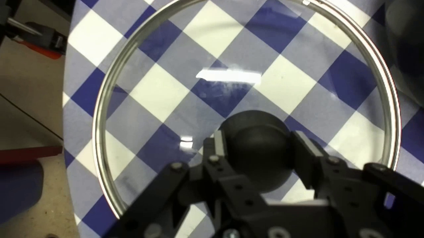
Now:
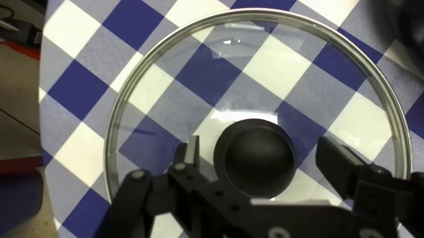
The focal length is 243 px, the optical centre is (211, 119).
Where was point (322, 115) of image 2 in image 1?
[322, 130]
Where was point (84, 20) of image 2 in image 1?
[108, 31]
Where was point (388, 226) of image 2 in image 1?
on the gripper
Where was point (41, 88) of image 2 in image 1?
[65, 93]
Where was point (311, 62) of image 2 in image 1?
[316, 82]
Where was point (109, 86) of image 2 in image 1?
[129, 94]
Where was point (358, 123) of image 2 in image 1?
[356, 139]
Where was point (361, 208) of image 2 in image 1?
on the gripper
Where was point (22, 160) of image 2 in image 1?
[24, 151]
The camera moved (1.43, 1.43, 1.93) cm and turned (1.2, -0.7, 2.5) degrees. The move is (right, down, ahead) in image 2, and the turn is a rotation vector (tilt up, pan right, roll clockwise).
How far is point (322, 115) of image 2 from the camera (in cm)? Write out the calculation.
Match in image 1: (322, 130)
Lens distortion: small
With the camera's turn undone = (322, 130) rotated by (-1.2, 0.7, -2.5) degrees = (326, 130)
Disparity in y = 130 - 115 = 15 px
Pixels from centre = 130 - 119 = 11 px
Depth = (focal length * move down - pixels from centre * move ahead) / disparity = (243 * 1.43 - 11 * 1.93) / 15 = (347.49 - 21.23) / 15 = 326.26 / 15 = 21.8 cm
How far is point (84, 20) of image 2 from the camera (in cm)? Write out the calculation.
Match in image 1: (108, 31)
Lens distortion: small
With the camera's turn undone = (108, 31) rotated by (-1.2, 0.7, -2.5) degrees = (109, 42)
Disparity in x = 109 - 84 = 25 px
Pixels from centre = 109 - 211 = -102 px
Depth = (focal length * move right - pixels from centre * move ahead) / disparity = (243 * 1.43 - (-102) * 1.93) / 25 = (347.49 - (-196.86)) / 25 = 544.35 / 25 = 21.8 cm
